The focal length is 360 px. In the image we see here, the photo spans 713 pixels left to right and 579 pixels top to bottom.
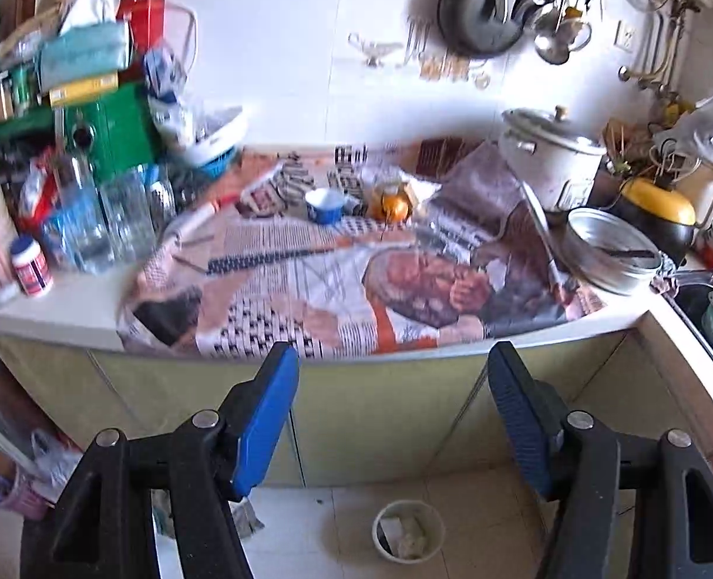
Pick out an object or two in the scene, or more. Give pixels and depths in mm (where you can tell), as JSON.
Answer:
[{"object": "small blue cup", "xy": [325, 205], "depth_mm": 617}, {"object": "white trash bin", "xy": [408, 530], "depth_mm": 804}, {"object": "yellow-lidded pot", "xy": [657, 208], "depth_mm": 569}, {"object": "metal basin", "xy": [612, 255]}, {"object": "rice cooker", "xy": [550, 155], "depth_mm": 585}]

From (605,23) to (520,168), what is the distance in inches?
22.72

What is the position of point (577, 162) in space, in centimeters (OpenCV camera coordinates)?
(42.7, -24.1, 57.6)

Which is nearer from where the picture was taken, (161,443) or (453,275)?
(161,443)

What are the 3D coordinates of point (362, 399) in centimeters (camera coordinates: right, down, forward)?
(0.7, 18.1, 57.5)

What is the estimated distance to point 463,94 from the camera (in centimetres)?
75.7

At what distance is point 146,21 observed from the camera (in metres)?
0.494

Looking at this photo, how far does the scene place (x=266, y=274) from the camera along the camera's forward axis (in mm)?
507

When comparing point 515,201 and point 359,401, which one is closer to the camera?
point 359,401

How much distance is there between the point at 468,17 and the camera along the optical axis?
1.865 feet

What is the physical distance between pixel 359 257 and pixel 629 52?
1000 millimetres

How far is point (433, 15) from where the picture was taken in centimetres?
62.1

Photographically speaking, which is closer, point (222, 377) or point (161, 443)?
point (161, 443)

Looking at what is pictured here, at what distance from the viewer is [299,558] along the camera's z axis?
77.8 cm

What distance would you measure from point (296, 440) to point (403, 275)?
1.311 feet

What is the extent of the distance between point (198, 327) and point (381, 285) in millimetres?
257

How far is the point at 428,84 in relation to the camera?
73.8 centimetres

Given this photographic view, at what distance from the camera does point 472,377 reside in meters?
0.575
